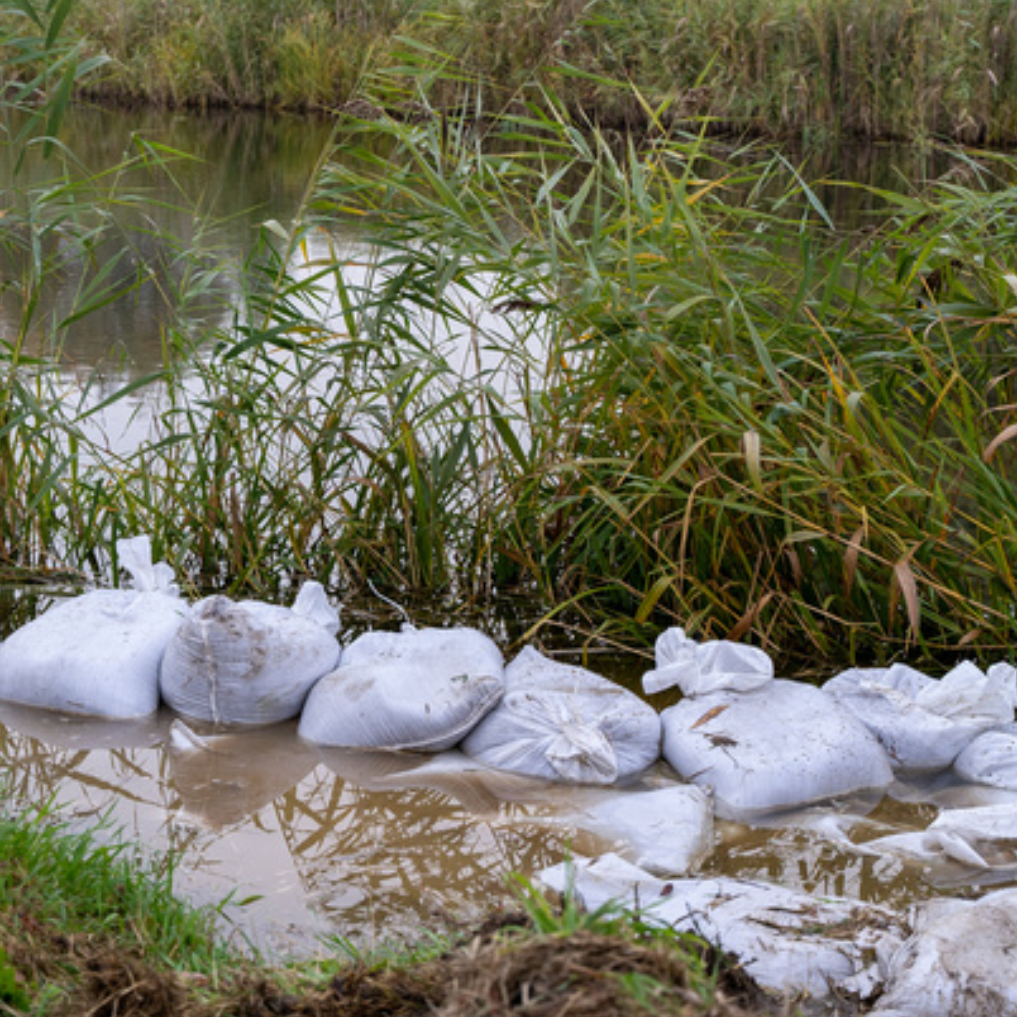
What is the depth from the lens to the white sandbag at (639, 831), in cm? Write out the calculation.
Edges: (580, 824), (713, 824)
Actual span parallel to the image plane: about 21.5 cm
Span in the image = 713 - 580 = 133 px
Focal length: about 1680 px
Distance = focal length * actual span / span in the image = 1680 * 21.5 / 133 = 271.6 cm
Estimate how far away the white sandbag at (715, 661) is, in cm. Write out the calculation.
Edges: (643, 676), (773, 678)
Actual span parallel to the image plane: about 23.9 cm
Span in the image = sqrt((773 - 643)^2 + (678 - 676)^2) = 130 px
Distance = focal length * actual span / span in the image = 1680 * 23.9 / 130 = 308.9 cm
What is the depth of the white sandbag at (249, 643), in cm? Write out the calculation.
Edges: (162, 655), (340, 655)
Actual span parallel to the image plane: about 33.7 cm
Span in the image = 340 - 162 = 178 px
Distance = focal length * actual span / span in the image = 1680 * 33.7 / 178 = 318.1 cm
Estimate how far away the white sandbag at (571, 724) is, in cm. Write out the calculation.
Edges: (502, 695), (656, 759)
Actual span parallel to the image plane: about 29.5 cm
Span in the image = sqrt((656 - 502)^2 + (759 - 695)^2) = 167 px
Distance = focal length * actual span / span in the image = 1680 * 29.5 / 167 = 296.8 cm
